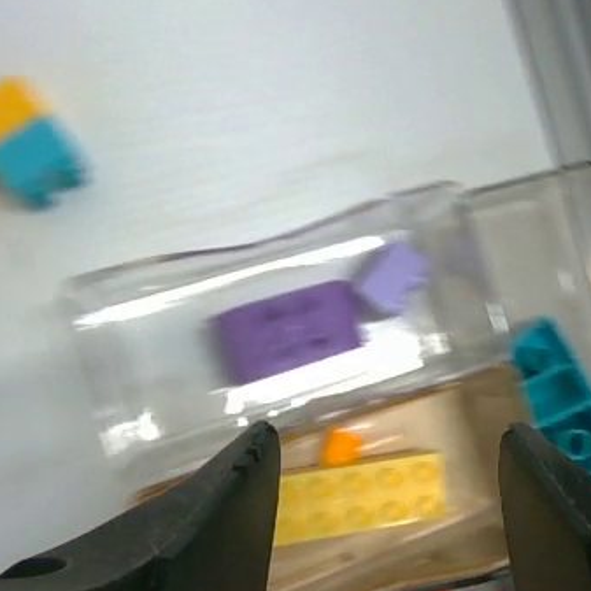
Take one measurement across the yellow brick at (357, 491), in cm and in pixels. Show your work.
Actual span ≈ 3.1 cm
Endpoints: (353, 465), (364, 532)
Span in pixels = √((364 - 353)² + (532 - 465)²) = 68 px
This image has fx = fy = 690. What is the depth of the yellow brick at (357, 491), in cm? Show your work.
Depth = focal length × actual span / span in pixels = 690 × 3.1 / 68 = 31.5 cm
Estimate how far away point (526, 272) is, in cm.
36.6
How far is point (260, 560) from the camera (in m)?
0.12
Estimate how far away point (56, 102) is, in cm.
30.5
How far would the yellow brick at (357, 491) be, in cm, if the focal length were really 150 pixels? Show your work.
Depth = focal length × actual span / span in pixels = 150 × 3.1 / 68 = 6.8 cm
